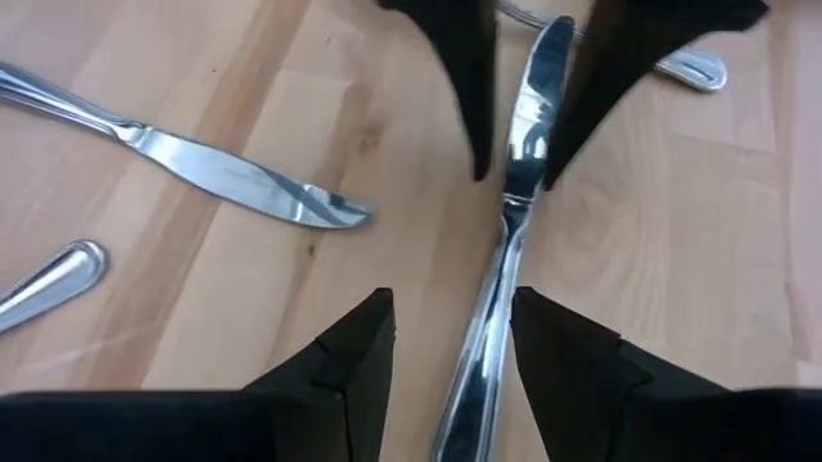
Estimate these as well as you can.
The vertical component of the thin metal handle @ (x=27, y=90)'s offset from the gripper axis, in the wrist image, is 50 millimetres up.
Ignoring sideways offset, the silver knife @ (x=226, y=175) is ahead of the fingertips along the gripper's axis by 83 millimetres.
In the gripper's own frame, the silver knife @ (x=226, y=175)'s up/down displacement from the approach line is 16 millimetres up.
With the gripper as reference, the silver knife @ (x=226, y=175) sits to the left.
In the gripper's forward direction, the gap from the tips to the thin metal handle @ (x=27, y=90) measures 111 millimetres.
